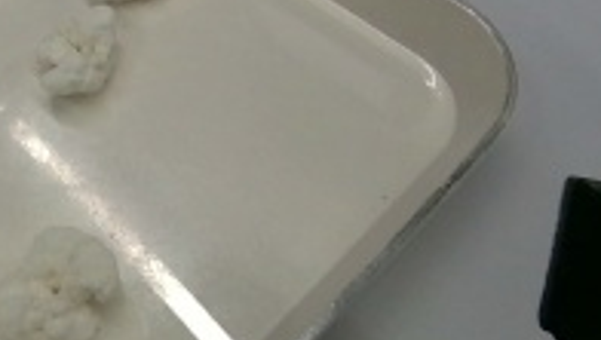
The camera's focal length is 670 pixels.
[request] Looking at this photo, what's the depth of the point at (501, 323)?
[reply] Roughly 6.2 in.
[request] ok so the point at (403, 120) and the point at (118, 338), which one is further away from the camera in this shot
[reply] The point at (403, 120).
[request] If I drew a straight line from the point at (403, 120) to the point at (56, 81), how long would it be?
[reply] Roughly 3.5 in.
